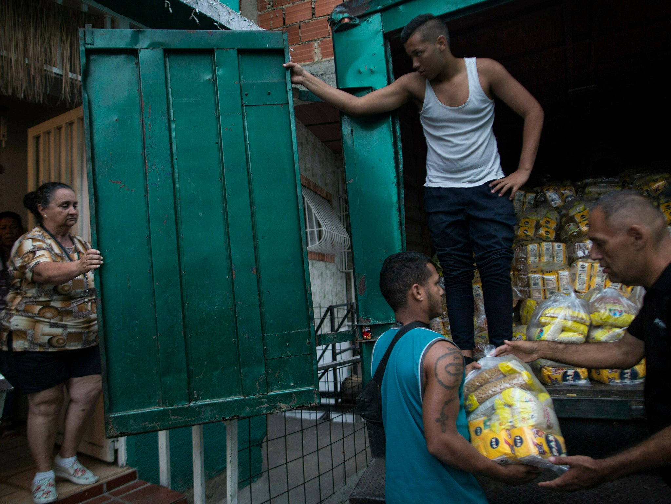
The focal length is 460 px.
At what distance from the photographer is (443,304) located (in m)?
3.51

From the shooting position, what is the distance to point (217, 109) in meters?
2.40

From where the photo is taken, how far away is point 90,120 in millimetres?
2299

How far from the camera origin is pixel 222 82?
7.91ft

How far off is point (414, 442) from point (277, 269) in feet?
3.61

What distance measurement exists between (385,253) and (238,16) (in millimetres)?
2290

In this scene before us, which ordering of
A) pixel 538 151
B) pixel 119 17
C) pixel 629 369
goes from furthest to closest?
1. pixel 538 151
2. pixel 119 17
3. pixel 629 369

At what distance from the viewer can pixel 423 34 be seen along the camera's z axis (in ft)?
7.97

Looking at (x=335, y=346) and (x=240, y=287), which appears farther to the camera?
(x=335, y=346)

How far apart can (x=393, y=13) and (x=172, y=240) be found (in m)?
1.85

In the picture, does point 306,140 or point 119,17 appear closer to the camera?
point 119,17

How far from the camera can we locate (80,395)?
3035 mm

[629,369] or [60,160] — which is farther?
[60,160]

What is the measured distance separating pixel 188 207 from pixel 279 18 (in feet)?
14.0

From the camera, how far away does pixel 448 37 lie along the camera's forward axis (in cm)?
253

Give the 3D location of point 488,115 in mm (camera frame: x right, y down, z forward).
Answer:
(862, -771, 2596)

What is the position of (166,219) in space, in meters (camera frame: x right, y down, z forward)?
(-0.85, -0.17, 2.33)

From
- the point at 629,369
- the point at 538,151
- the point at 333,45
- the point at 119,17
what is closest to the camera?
the point at 629,369

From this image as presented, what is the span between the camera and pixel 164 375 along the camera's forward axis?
229cm

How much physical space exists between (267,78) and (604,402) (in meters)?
2.29

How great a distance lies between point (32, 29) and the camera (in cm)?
350

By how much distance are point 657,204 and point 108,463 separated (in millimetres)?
4686

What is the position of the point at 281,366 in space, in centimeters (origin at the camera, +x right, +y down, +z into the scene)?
(-28, 59, 237)
